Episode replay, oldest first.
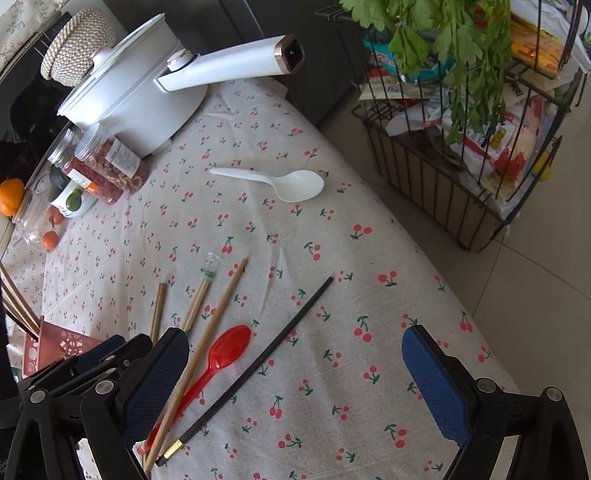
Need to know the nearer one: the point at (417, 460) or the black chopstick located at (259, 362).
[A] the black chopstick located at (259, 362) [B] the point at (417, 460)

[B] the point at (417, 460)

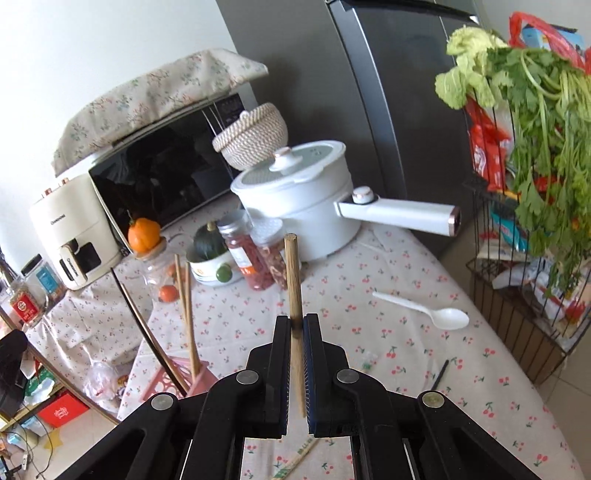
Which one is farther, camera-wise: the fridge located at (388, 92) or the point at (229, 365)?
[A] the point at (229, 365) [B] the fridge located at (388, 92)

[B] the fridge located at (388, 92)

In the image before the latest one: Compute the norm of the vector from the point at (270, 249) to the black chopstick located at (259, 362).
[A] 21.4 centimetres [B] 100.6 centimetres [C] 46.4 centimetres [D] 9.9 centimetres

[D] 9.9 centimetres

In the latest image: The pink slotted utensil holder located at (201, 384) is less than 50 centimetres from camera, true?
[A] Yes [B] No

[A] Yes

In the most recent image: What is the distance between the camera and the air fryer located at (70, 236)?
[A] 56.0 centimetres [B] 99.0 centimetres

[A] 56.0 centimetres

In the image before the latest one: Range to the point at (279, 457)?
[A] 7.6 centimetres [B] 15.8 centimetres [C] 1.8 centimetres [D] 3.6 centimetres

[B] 15.8 centimetres

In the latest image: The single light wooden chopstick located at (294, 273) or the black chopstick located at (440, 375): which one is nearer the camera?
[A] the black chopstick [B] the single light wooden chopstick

[B] the single light wooden chopstick

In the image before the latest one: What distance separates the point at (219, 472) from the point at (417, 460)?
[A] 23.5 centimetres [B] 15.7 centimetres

[B] 15.7 centimetres

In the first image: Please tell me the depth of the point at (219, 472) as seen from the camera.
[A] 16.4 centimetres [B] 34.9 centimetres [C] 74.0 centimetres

[A] 16.4 centimetres

